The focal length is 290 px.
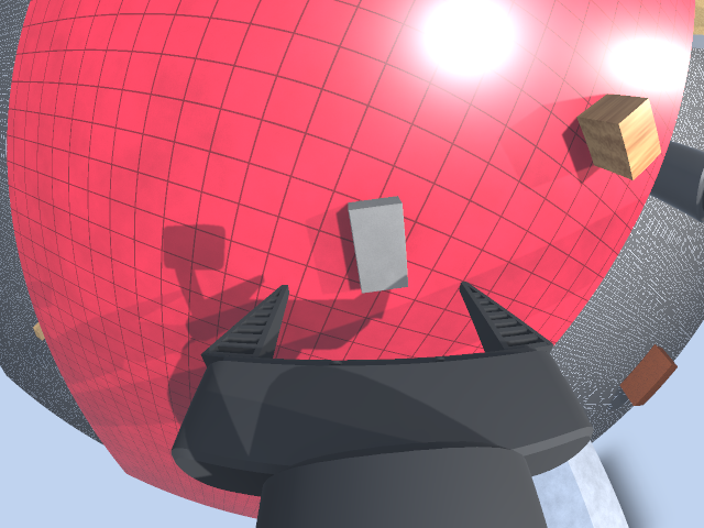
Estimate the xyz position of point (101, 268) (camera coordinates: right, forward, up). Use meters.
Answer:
(-0.247, 0.216, -0.005)

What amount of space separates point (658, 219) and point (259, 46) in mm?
2142

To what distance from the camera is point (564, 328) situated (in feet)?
0.85

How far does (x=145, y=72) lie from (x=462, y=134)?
0.746 feet

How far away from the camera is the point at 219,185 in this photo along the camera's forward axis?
0.609ft

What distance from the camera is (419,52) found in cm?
14.6

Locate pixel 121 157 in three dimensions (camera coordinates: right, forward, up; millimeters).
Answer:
(-180, 169, 83)

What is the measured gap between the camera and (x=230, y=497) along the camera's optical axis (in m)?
0.54

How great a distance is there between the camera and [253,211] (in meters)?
0.20

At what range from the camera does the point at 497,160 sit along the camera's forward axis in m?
0.18

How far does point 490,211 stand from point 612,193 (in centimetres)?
13.6

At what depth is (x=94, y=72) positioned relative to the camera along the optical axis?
13.1cm

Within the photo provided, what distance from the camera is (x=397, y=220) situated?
182 mm

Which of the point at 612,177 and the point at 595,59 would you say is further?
the point at 612,177

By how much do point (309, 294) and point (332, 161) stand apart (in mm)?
105

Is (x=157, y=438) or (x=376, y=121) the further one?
(x=157, y=438)
